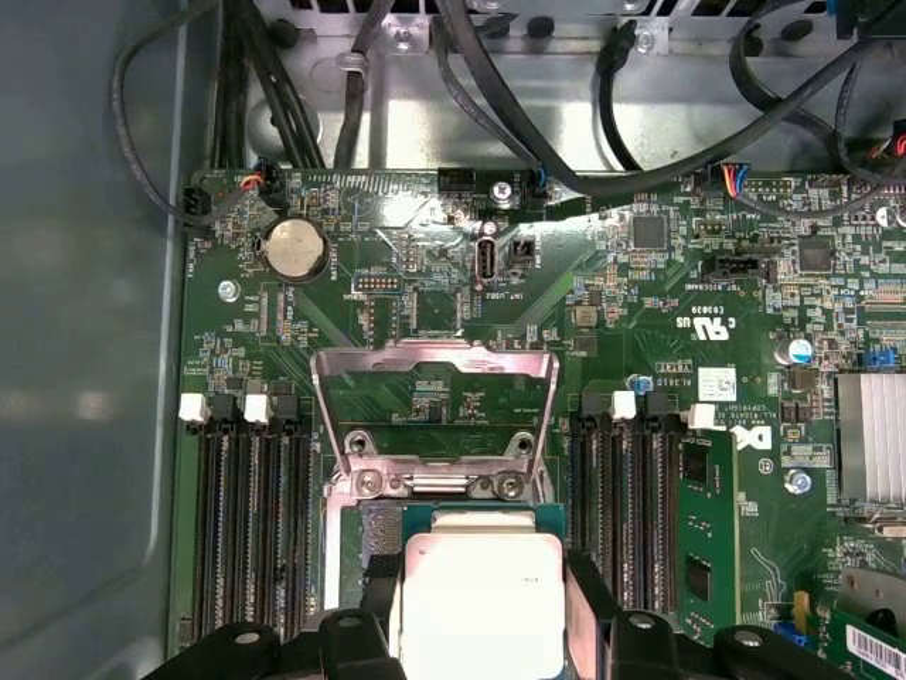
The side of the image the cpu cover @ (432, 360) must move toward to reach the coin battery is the left.
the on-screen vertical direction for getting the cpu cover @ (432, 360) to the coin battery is up
